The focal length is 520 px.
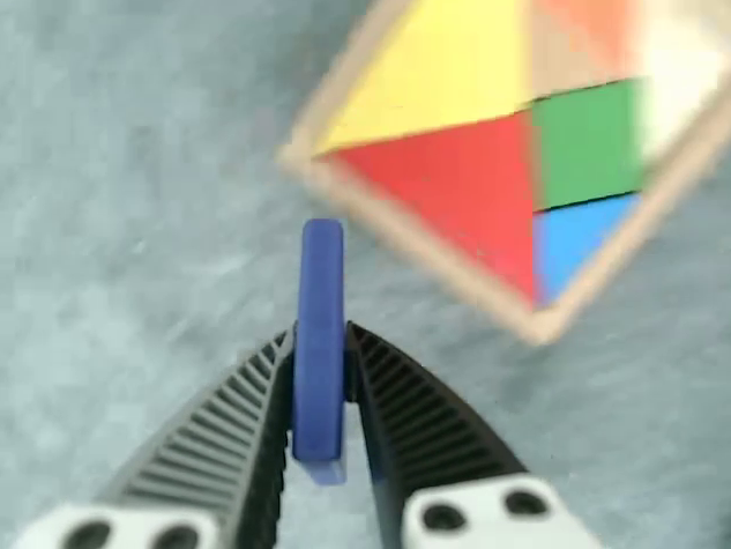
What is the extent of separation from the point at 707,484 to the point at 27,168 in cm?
29.3

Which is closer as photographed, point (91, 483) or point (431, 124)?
point (431, 124)

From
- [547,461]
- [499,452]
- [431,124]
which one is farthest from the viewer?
[547,461]

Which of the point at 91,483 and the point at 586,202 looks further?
the point at 91,483

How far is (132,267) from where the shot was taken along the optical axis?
0.20 m

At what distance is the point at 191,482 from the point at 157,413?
147 millimetres

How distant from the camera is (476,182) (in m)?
0.18

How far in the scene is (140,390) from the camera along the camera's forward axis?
21.1 centimetres

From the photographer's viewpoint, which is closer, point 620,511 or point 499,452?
point 499,452

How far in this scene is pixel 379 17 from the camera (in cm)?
16.4

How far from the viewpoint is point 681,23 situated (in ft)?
0.56

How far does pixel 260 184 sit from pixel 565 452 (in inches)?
6.34

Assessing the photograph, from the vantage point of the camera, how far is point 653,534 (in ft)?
0.73

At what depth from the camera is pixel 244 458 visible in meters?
0.09

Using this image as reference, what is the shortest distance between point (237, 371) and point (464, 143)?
109 millimetres

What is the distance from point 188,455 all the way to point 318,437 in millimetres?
26

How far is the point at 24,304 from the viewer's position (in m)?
0.20

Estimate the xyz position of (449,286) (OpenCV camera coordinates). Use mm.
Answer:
(32, 4, 197)

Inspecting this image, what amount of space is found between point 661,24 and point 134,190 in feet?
0.62

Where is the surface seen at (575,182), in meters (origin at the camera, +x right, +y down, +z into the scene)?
(0.071, -0.031, 0.176)

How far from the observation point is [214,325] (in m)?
0.20

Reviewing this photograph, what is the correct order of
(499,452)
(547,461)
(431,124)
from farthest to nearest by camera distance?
1. (547,461)
2. (431,124)
3. (499,452)

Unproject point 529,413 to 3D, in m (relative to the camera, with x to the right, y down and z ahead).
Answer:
(0.066, 0.056, 0.210)
